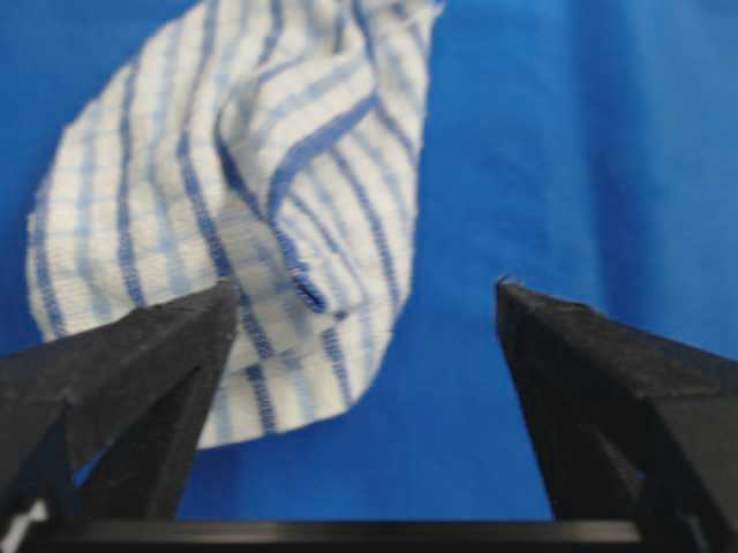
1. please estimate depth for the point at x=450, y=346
about 25.9 cm
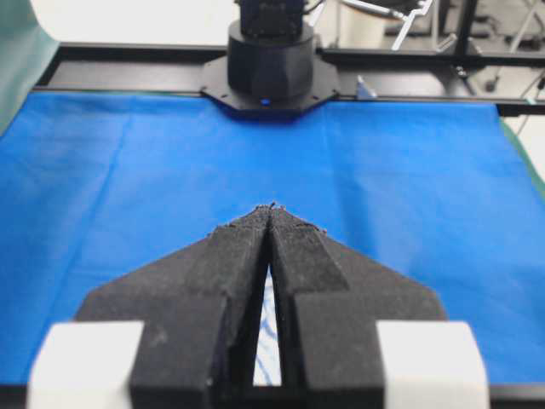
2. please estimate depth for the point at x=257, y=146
about 73.6 cm
